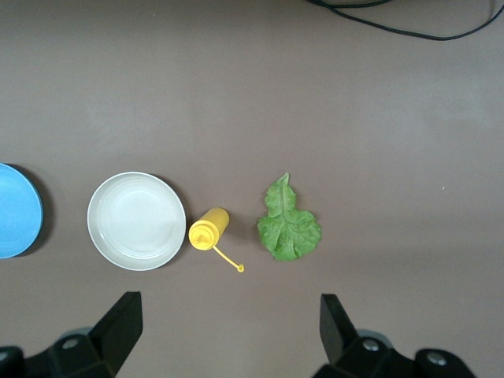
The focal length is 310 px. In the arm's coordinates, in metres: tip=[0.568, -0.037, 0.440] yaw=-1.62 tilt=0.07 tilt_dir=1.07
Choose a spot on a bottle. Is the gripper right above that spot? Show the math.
Bottle: pixel (209, 228)
Spot straight below the gripper: (260, 200)
Gap right in the picture ~ -0.073 m
Gap up in the picture ~ -0.023 m
Picture right, in the arm's axes = (cos(yaw), sin(yaw)) = (cos(-1.62), sin(-1.62)) = (-0.049, -0.999)
Picture up, in the arm's axes = (-sin(yaw), cos(yaw)) = (0.999, -0.049)
Move = gap right * picture right + gap up * picture up = -0.073 * (-0.049, -0.999) + (-0.023) * (0.999, -0.049) = (-0.019, 0.074) m
Goal = tip + move = (0.568, -0.037) + (-0.019, 0.074) = (0.549, 0.037) m
Distance to move = sqrt((-0.019)**2 + 0.074**2) = 0.076 m
Lined up (within 0.02 m)? 0.076 >= 0.02, so no
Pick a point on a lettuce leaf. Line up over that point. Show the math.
Lettuce leaf: pixel (288, 225)
Spot straight below the gripper: (260, 200)
Gap right in the picture ~ 0.054 m
Gap up in the picture ~ -0.046 m
Picture right, in the arm's axes = (cos(yaw), sin(yaw)) = (cos(-1.62), sin(-1.62)) = (-0.049, -0.999)
Picture up, in the arm's axes = (-sin(yaw), cos(yaw)) = (0.999, -0.049)
Move = gap right * picture right + gap up * picture up = 0.054 * (-0.049, -0.999) + (-0.046) * (0.999, -0.049) = (-0.049, -0.052) m
Goal = tip + move = (0.568, -0.037) + (-0.049, -0.052) = (0.519, -0.089) m
Distance to move = sqrt((-0.049)**2 + (-0.052)**2) = 0.071 m
Lined up before the move (within 0.02 m)? 0.071 >= 0.02, so no
